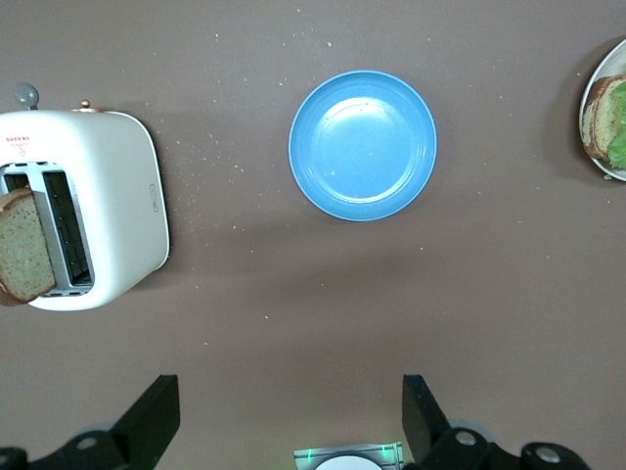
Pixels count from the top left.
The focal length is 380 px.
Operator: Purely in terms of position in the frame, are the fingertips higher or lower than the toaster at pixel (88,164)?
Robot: lower
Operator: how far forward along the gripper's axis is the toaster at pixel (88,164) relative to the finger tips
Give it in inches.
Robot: 9.5in
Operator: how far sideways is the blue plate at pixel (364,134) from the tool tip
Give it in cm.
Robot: right: 7.6cm
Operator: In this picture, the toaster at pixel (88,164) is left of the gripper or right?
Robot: left
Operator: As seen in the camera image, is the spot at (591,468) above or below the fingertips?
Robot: below
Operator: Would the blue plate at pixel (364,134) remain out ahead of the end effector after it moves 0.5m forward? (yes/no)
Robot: no
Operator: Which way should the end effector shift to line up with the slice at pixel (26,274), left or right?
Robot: left
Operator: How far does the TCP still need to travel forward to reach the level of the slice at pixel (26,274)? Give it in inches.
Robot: 8.8in
